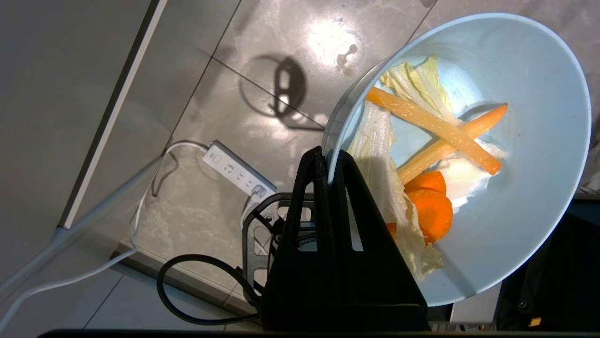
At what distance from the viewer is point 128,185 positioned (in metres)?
0.561

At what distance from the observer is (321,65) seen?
28.68 inches

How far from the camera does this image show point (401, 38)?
2.331 feet

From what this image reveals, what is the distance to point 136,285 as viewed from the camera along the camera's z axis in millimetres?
833

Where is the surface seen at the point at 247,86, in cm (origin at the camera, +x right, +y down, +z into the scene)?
(-13.3, -21.3, 74.6)

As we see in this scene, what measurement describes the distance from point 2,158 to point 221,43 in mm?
574

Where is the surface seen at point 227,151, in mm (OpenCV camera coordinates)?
(-192, -58, 793)

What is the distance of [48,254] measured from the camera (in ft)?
1.218

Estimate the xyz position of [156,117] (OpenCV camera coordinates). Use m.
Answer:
(-0.242, -0.094, 0.507)

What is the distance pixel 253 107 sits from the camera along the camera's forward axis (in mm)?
766

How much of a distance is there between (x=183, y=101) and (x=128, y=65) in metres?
0.309

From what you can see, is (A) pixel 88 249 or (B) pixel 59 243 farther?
(A) pixel 88 249

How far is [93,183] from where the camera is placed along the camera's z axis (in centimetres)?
40.4

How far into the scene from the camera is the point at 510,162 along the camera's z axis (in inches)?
8.28

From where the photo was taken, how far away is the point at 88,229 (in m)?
0.466

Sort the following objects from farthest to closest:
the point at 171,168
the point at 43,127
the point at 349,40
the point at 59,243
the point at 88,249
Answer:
the point at 171,168
the point at 349,40
the point at 88,249
the point at 59,243
the point at 43,127

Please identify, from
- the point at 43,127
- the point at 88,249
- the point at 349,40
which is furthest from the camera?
the point at 349,40

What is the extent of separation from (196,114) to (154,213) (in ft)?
1.065

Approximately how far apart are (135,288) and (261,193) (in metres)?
0.433

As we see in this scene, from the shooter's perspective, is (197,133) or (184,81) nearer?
(184,81)

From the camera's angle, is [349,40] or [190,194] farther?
[190,194]

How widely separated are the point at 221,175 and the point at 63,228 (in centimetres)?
45.1

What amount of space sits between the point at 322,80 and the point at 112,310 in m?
0.754
